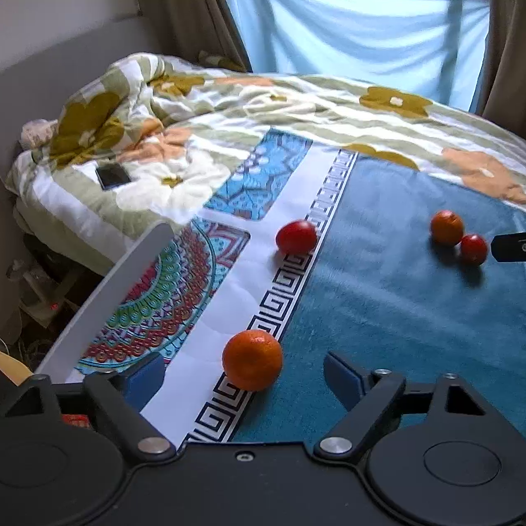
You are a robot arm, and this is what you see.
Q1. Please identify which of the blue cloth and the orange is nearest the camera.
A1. The orange.

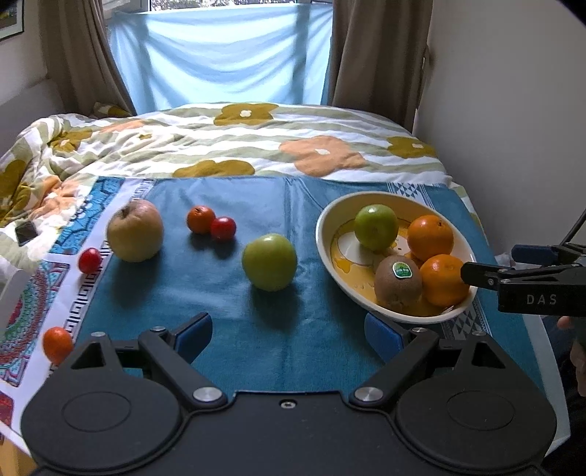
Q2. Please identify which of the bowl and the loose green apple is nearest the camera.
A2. The loose green apple.

